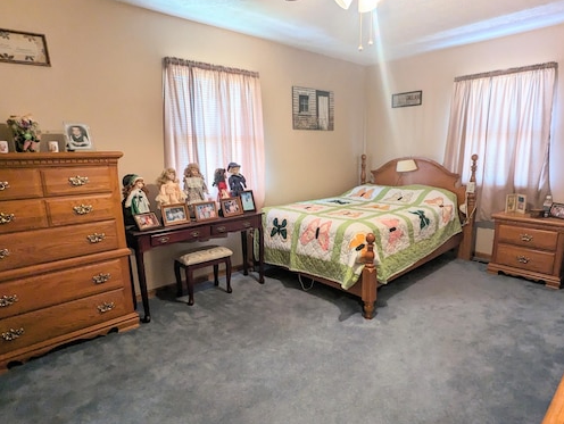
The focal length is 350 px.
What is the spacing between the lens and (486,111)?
12.5 ft

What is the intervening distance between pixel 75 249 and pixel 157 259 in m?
0.93

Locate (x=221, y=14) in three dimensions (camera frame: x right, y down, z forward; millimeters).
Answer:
(-521, -1725, 3187)

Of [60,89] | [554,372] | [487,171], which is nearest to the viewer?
[554,372]

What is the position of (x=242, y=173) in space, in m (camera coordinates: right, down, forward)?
(-0.40, -0.40, 3.76)

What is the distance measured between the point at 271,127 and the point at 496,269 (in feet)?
9.49

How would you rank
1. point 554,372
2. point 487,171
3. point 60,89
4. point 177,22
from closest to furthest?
point 554,372
point 60,89
point 177,22
point 487,171

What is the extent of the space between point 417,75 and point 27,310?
4640mm

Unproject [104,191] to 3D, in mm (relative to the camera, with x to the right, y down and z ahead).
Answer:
(-1226, -136, 2532)

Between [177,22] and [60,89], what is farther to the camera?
[177,22]

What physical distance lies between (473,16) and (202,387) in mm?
3693

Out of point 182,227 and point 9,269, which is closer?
point 9,269

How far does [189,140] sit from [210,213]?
0.73 m

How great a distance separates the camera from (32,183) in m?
2.28

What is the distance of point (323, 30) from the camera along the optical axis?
11.5ft

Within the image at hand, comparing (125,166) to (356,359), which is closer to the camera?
(356,359)

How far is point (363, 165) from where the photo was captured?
5008 millimetres

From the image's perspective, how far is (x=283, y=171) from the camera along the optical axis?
4.22 metres

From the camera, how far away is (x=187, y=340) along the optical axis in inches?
99.3

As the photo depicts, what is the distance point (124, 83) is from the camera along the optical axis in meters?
3.04

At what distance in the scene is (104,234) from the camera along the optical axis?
8.42ft

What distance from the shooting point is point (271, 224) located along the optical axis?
139 inches

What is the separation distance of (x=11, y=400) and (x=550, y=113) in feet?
15.8
